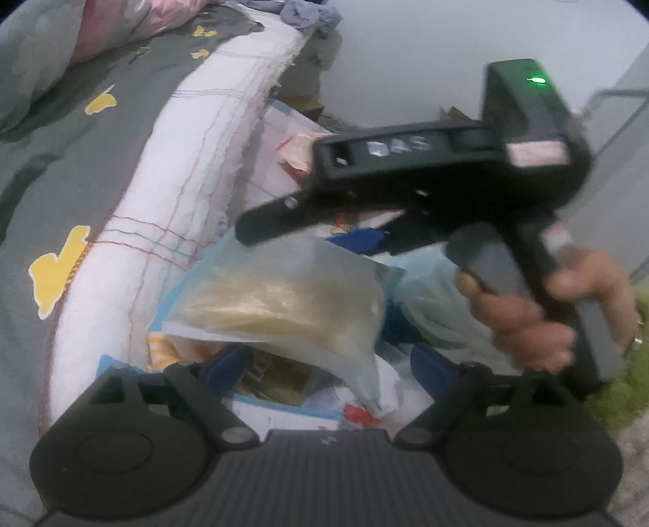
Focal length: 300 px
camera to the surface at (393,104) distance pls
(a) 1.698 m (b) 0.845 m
(a) 1.698 m
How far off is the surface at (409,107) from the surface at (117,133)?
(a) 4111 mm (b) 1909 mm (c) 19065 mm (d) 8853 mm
(b) 1909 mm
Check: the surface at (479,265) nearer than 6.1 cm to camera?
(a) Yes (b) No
(b) No
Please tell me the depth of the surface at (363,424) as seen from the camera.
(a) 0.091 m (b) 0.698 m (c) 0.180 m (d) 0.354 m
(c) 0.180 m
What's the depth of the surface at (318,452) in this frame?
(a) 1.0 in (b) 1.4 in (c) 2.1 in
(c) 2.1 in
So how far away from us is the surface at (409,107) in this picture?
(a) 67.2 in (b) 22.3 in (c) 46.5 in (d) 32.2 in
(a) 67.2 in
